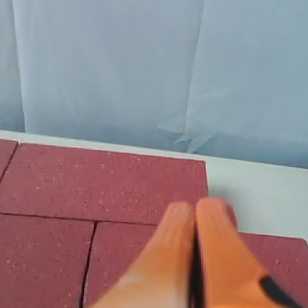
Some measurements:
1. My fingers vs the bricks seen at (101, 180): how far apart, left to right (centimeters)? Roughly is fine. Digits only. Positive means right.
-11
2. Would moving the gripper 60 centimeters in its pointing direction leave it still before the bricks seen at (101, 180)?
no
